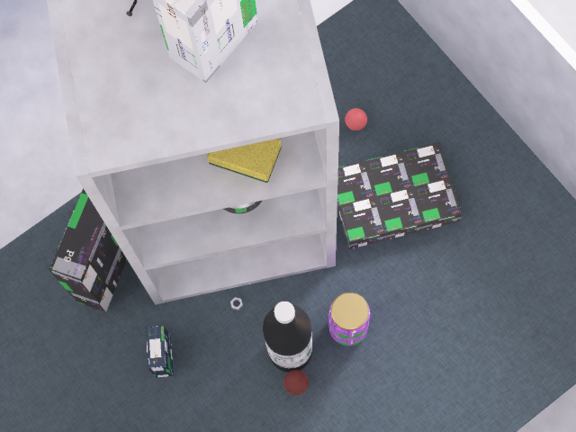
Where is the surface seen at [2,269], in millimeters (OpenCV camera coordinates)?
(-505, 95, 2045)

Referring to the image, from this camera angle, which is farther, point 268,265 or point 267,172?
point 268,265

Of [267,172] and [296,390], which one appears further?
[296,390]

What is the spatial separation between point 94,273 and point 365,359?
1.583ft

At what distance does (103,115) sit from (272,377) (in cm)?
72.2

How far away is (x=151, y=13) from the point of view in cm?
144.1

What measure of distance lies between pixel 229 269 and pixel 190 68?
67.0cm

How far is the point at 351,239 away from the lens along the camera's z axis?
199.6 centimetres

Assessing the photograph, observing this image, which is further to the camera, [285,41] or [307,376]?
[307,376]

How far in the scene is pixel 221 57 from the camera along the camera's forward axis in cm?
140.1

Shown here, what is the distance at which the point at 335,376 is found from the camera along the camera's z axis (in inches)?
77.50

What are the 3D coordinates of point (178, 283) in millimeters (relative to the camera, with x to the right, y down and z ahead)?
(-190, 118, 2010)

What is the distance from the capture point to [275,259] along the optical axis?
2.018 m

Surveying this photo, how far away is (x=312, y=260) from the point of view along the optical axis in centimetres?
201.5

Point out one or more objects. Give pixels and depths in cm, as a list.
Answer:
- ball (355, 119): 206.8 cm
- box (159, 351): 190.2 cm

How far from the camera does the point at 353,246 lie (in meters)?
2.022

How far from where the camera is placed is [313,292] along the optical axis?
201.4 centimetres

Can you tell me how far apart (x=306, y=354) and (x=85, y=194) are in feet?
1.445
